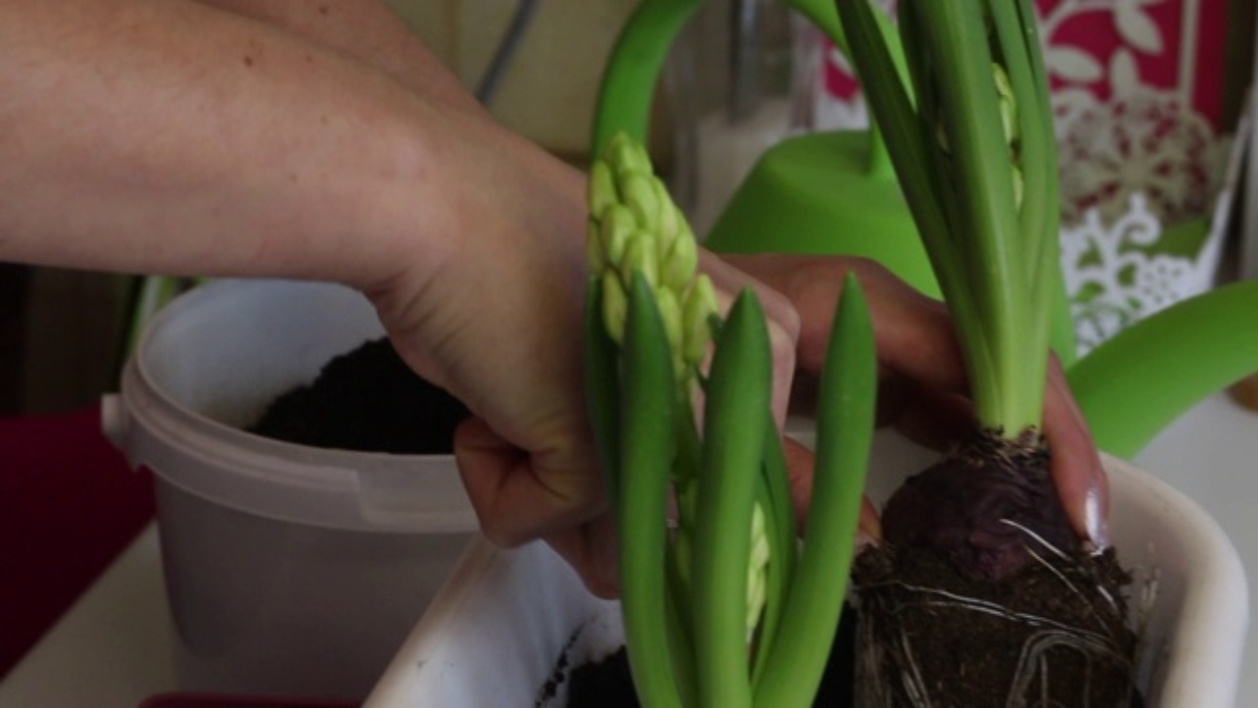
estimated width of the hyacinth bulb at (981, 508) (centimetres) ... 5.5
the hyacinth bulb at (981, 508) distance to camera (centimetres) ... 79.9
